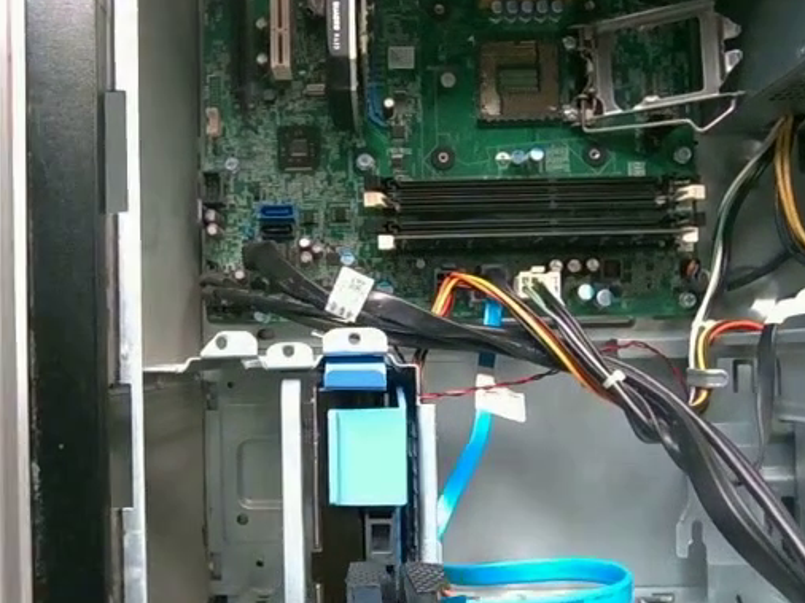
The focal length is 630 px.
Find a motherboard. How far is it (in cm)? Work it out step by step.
Position in the image: (398, 134)
Opposite edges: (204, 141), (694, 141)
Apparent span = 694 − 204 = 490 px
Actual span ≈ 24.2 cm
Depth = focal length × actual span / apparent span = 630 × 24.2 / 490 = 31.1 cm
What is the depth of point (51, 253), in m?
0.156
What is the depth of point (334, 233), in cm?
31.2
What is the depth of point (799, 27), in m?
0.244
